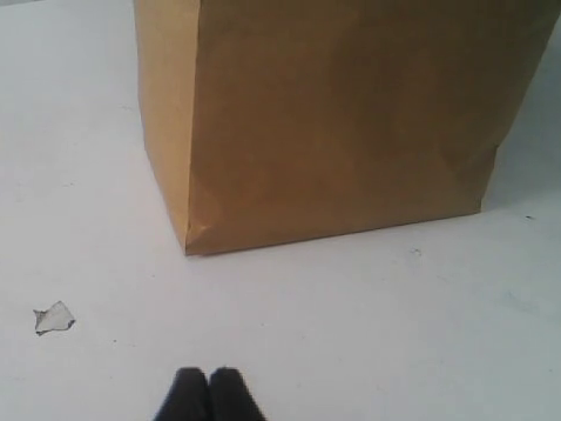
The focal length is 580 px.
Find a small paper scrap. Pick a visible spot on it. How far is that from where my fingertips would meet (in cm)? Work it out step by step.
Where the fingertips would meet: at (207, 410), depth: about 12.0 cm
Small paper scrap: at (53, 318), depth: about 30.6 cm
Forward = object depth - fingertip depth = 30.6 - 12.0 = 18.6 cm
Right of the fingertips: about -7.9 cm
Down from the fingertips: about 0.1 cm
Distance = sqrt(forward^2 + right^2 + down^2) = sqrt(18.6^2 + (-7.9)^2 + 0.1^2) = 20.2 cm
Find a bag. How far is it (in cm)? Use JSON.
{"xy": [331, 119], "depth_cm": 30.1}
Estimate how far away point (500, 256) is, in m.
0.353
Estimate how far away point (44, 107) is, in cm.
47.7
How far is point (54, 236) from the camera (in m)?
0.357
